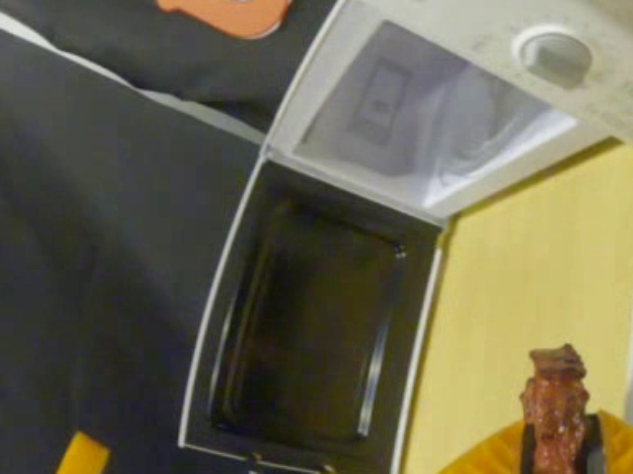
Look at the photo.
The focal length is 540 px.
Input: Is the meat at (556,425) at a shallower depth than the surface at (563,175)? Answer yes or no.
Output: yes
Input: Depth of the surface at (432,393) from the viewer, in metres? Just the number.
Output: 0.484
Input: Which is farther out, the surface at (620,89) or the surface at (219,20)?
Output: surface at (219,20)
